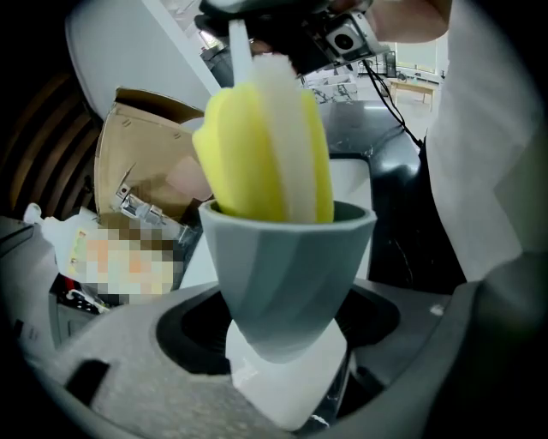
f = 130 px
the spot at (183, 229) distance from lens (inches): 11
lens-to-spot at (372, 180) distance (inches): 6
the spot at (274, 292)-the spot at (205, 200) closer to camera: spot at (274, 292)
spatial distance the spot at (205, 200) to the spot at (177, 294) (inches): 11
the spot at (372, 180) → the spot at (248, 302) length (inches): 8
